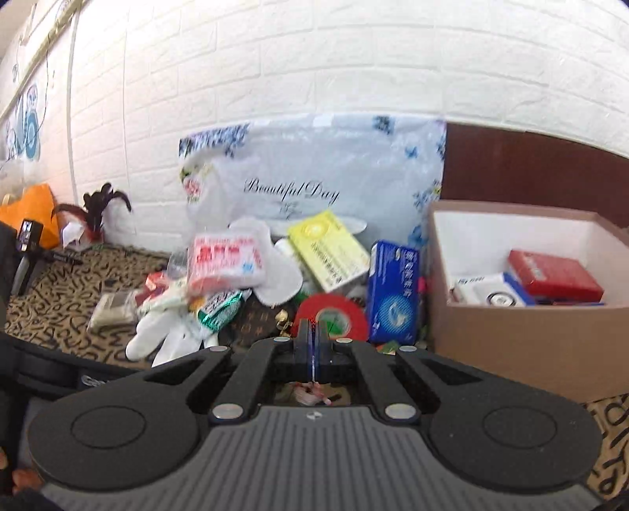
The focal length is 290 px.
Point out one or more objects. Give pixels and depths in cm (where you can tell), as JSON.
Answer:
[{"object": "orange bag", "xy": [32, 212]}, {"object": "small tripod", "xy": [28, 252]}, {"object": "red box", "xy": [554, 275], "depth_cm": 29.2}]

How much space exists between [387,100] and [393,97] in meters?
0.011

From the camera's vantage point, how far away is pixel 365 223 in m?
0.413

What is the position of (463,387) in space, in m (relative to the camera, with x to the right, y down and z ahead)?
(0.037, 0.033, 0.061)

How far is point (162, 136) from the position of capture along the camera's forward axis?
532 millimetres

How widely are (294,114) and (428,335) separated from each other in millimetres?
386

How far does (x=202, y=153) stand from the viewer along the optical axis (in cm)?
49.3

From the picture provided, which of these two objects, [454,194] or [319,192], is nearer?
[454,194]

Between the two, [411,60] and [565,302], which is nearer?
[565,302]

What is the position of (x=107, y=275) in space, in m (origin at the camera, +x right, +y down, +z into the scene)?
(-0.429, 0.038, 0.496)

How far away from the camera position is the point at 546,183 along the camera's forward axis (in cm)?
32.6

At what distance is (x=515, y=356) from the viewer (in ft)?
0.541

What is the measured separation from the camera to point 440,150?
1.207 ft

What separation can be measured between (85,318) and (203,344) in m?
0.241

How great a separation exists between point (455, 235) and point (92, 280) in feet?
2.188

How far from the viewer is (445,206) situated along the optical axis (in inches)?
15.03

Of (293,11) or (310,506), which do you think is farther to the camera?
(293,11)

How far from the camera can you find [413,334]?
29.0cm
